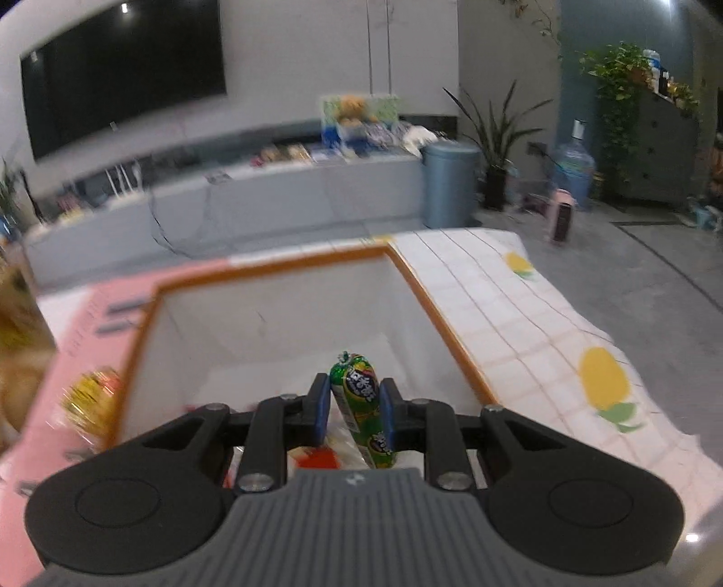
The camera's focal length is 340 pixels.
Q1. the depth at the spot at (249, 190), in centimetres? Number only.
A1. 134.4

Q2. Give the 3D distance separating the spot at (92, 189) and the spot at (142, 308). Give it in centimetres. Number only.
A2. 159.8

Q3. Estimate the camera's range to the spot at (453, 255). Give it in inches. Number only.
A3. 18.9

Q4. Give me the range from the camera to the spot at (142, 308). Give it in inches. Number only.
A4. 16.0

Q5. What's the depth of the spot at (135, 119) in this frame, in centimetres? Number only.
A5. 120.6

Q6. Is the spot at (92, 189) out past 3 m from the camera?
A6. No.

